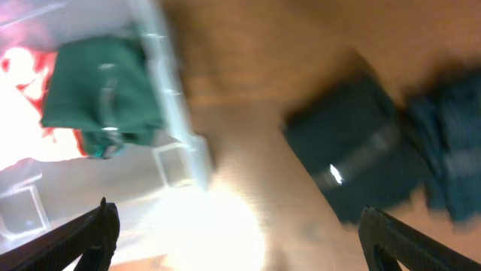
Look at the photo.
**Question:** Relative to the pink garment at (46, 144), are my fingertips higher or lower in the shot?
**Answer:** lower

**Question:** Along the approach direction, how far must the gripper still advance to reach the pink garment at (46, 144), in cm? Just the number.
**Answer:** 23.6

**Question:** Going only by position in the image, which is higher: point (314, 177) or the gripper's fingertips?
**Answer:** point (314, 177)

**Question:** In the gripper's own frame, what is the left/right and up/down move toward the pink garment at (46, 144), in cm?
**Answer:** 27.7 to the left / 8.5 down

